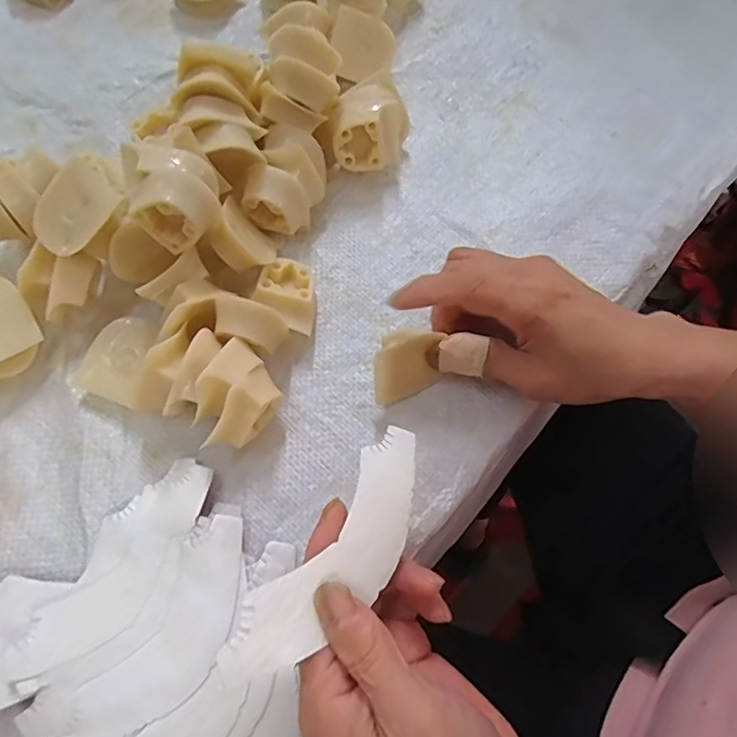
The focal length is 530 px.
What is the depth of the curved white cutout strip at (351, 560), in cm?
21.0
